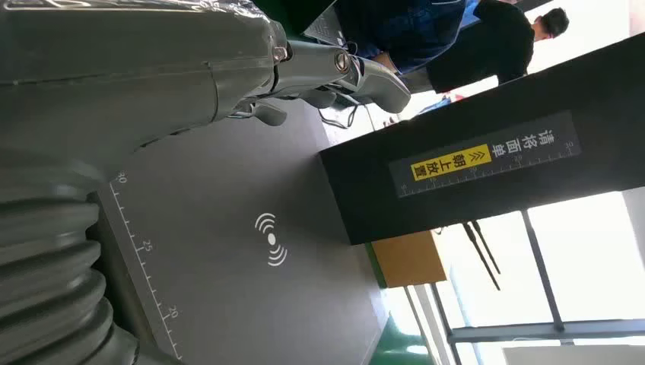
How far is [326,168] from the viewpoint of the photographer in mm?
475

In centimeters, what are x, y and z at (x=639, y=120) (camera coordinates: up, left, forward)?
(6.2, -30.6, 31.6)

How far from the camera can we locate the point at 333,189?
0.477 metres

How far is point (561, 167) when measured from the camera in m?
0.349

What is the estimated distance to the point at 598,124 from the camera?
0.328 meters

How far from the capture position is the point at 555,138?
13.61 inches

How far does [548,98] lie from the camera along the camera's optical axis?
0.342 metres

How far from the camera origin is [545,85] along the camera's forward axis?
34.1 cm

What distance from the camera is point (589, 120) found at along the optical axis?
0.330 m

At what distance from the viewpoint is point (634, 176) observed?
0.326 meters
